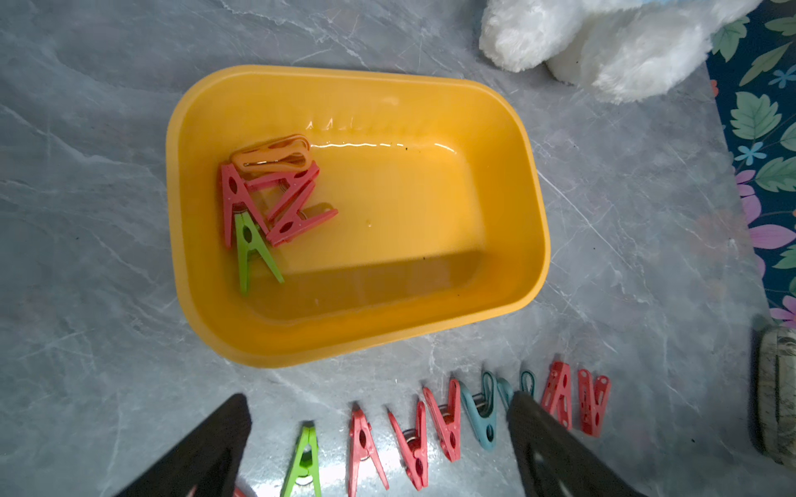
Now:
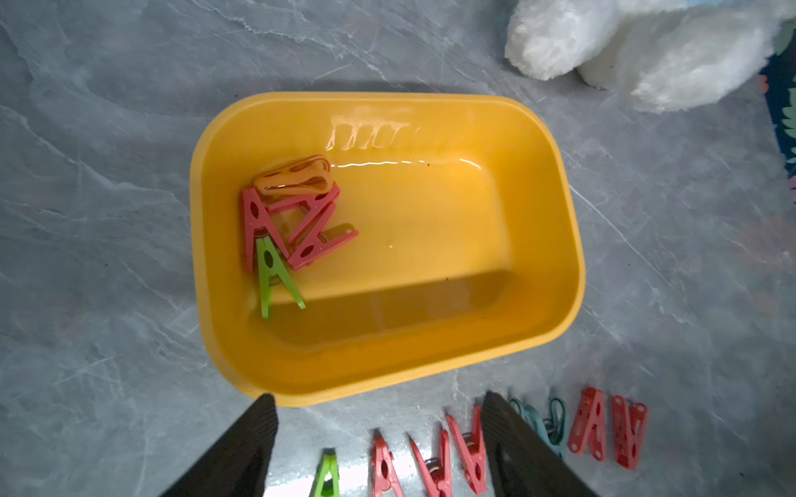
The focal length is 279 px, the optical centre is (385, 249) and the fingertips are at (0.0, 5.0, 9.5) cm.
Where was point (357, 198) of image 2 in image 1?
[336, 177]
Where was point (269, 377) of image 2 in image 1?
[249, 345]
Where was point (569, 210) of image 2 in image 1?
[536, 193]
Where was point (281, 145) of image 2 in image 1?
[260, 123]
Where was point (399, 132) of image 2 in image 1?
[378, 114]
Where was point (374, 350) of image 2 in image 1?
[352, 323]
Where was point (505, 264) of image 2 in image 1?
[479, 244]
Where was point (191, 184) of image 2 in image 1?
[167, 157]
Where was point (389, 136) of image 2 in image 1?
[368, 118]
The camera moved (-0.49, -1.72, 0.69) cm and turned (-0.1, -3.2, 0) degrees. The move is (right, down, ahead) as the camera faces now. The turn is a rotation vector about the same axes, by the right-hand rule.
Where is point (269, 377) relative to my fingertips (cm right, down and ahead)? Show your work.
Match in image 1: (249, 345)
Lens distortion: small
With the camera's turn undone = (249, 345) rotated by (0.1, 3.2, 0) degrees = (268, 342)
Shift in y = 342 − 377 = -35 px
Pixels from centre = 342 − 249 = 93 px
Depth = (focal length × move down − pixels from centre × move ahead) ÷ shift = (279 × (-1.72) − 93 × 0.69) ÷ (-35) = (-479.88 − 64.17) ÷ (-35) = -544.05 ÷ (-35) = 15.5 cm
Right of the camera ≈ -6.4 cm
Down from the camera ≈ 6.7 cm
Offset = (right, down, depth) − fingertips = (-6.4, 6.7, 15.5) − (0.0, 5.0, 9.5) = (-6.4, 1.7, 6.0) cm
Between the fingers? no
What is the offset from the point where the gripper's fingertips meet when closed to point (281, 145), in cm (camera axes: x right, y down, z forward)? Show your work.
Match in image 1: (260, 123)
Lens distortion: small
With the camera's turn undone = (260, 123) rotated by (0.1, 3.2, 0) degrees = (278, 125)
Shift in y = 125 − 145 = -20 px
Pixels from centre = 125 − 249 = -124 px
Depth = (focal length × move down − pixels from centre × move ahead) ÷ shift = (279 × (-1.72) − (-124) × 0.69) ÷ (-20) = (-479.88 − (-85.56)) ÷ (-20) = -394.32 ÷ (-20) = 19.7 cm
Right of the camera ≈ -7.3 cm
Down from the camera ≈ -6.9 cm
Offset = (right, down, depth) − fingertips = (-7.3, -6.9, 19.7) − (0.0, 5.0, 9.5) = (-7.3, -11.9, 10.2) cm
Between the fingers? no
